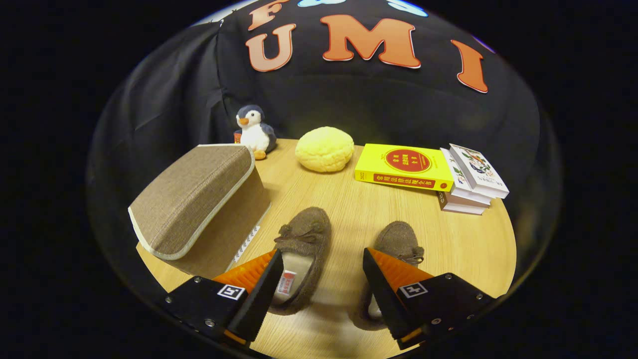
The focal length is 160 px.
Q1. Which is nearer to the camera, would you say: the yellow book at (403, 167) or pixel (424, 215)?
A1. pixel (424, 215)

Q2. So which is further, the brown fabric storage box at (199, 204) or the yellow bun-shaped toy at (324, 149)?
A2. the yellow bun-shaped toy

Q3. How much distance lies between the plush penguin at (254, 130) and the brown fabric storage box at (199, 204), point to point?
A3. ~43.4 cm

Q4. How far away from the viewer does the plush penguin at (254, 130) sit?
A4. ~52.0 cm

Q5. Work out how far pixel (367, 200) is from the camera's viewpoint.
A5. ~37.7 cm

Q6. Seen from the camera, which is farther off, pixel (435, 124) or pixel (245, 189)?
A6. pixel (435, 124)

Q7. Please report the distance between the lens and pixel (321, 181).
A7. ~44.7 cm

